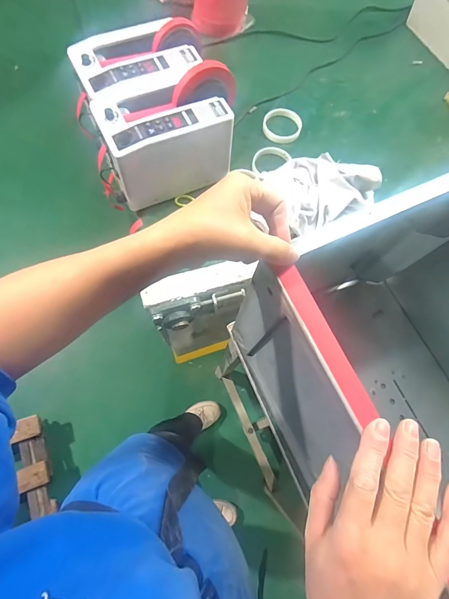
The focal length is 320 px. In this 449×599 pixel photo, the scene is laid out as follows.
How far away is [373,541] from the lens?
0.196 metres

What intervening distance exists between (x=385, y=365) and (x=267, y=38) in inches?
34.46

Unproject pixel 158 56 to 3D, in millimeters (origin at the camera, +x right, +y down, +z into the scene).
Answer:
(-117, -431, 570)

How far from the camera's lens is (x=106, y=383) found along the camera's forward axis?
4.103ft

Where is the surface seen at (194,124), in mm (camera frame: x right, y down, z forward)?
(-50, -286, 525)

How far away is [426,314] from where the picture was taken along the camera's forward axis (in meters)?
0.541

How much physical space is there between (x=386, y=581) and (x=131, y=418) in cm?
116.7

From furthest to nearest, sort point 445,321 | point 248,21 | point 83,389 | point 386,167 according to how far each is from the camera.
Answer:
point 83,389, point 248,21, point 386,167, point 445,321

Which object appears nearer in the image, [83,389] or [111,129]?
[111,129]

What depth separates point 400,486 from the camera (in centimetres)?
20.7

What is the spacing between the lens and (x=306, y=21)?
2.808 ft

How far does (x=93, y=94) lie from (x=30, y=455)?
42.02 inches

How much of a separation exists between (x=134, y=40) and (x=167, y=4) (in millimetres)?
366

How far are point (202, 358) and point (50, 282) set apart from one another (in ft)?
3.509

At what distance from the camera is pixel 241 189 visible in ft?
0.747

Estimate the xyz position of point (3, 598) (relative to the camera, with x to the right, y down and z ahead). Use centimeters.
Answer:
(-11.7, 15.8, 17.0)

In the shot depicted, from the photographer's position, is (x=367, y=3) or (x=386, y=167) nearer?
(x=386, y=167)

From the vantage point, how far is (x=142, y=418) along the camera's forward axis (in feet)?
4.024

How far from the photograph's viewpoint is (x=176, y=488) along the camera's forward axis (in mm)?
391

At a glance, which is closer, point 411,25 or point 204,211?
point 204,211

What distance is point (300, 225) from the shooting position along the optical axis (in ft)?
1.821

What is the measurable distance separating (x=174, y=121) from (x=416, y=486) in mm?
555

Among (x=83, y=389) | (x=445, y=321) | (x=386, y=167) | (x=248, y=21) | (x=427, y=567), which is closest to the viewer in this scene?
(x=427, y=567)
